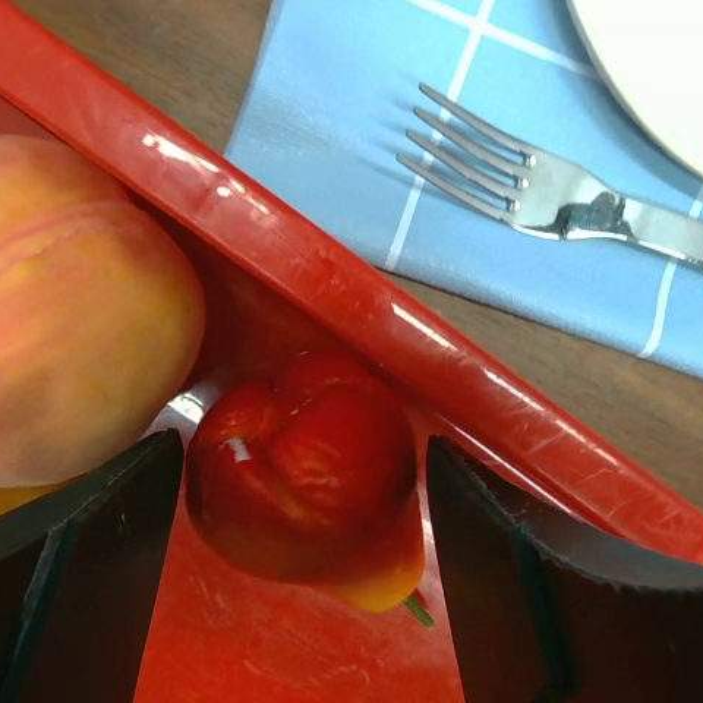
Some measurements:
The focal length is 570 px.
### Estimate how far from the lens the fork is. Give it in inches. Number only.
6.7

### how far is the red tray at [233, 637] off the gripper centerline, left or right? Give it in inches. Number only. Count right as positive.
-1.0

### Is the fork within 2 inches of the gripper's line of approach?
No.

